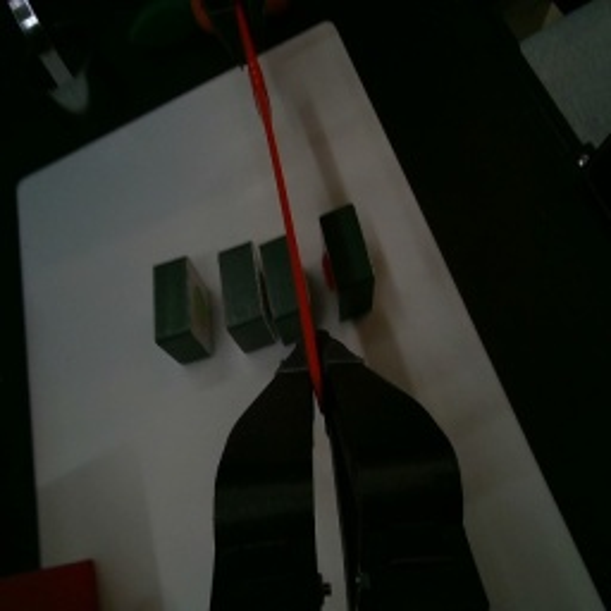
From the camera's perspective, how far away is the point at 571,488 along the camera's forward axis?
0.204 meters

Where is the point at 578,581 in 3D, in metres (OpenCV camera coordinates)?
(0.143, 0.106, 0.191)

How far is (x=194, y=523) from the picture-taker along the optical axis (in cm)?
22.7

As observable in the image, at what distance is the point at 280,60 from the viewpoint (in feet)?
1.014

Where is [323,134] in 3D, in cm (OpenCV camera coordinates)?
(1.3, -10.3, 28.5)

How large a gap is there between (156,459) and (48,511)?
0.257 ft

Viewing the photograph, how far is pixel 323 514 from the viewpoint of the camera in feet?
0.703

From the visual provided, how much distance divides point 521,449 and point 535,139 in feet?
0.542

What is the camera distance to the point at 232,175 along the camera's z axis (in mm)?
289

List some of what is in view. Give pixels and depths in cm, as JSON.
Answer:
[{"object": "sushi", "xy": [249, 292], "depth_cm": 21.8}, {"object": "white cutting board", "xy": [120, 215], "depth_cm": 29.6}]

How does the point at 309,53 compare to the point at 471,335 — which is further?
the point at 309,53

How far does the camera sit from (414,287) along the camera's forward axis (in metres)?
0.243

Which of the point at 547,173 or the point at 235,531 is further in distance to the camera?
the point at 547,173

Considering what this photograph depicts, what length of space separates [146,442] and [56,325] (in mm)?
108

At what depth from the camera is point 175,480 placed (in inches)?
9.27

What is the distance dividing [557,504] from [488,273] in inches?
4.28

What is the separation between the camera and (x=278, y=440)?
82 mm
